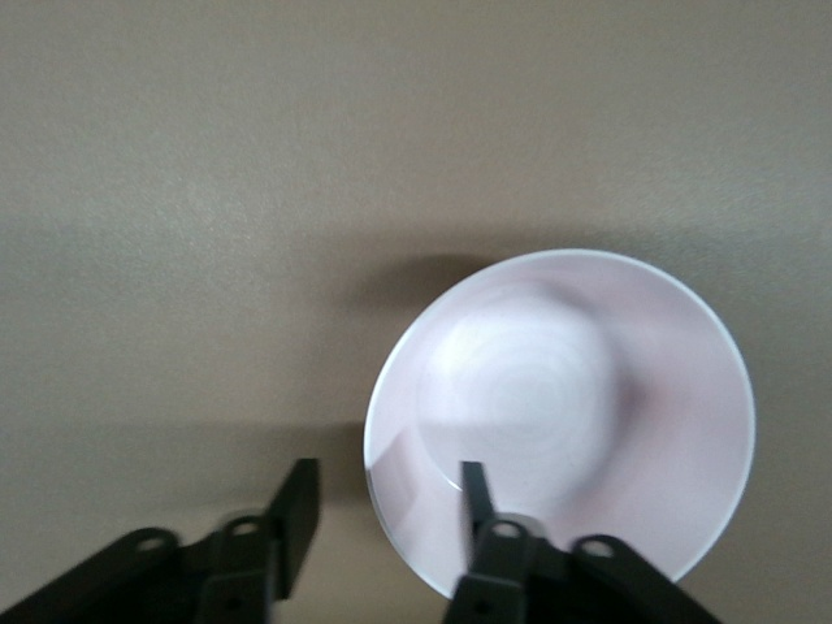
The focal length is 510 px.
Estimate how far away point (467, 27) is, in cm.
17.8
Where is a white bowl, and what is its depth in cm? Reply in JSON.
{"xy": [570, 369], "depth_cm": 19.2}
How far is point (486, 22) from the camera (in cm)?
17.8
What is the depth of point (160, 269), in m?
0.182
